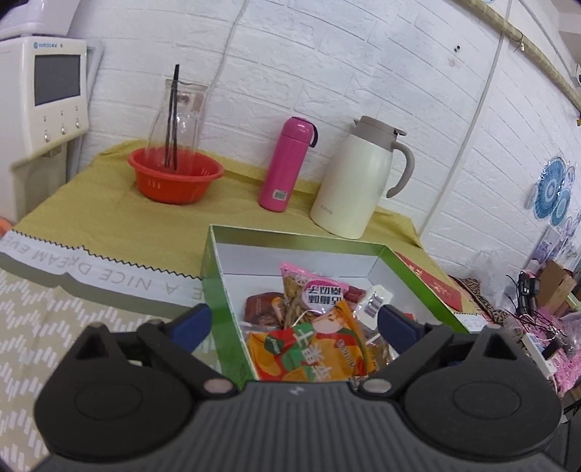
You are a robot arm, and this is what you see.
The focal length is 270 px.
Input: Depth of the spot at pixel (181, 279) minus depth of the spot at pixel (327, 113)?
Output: Approximately -26.5cm
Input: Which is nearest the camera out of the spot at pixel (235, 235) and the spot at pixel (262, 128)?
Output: The spot at pixel (235, 235)
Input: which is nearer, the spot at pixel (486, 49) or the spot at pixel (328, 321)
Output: The spot at pixel (328, 321)
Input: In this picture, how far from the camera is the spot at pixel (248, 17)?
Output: Approximately 41.2cm
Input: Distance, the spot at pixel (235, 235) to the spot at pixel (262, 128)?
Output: Approximately 34.5cm
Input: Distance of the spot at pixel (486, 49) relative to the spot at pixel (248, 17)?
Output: Approximately 67.1cm
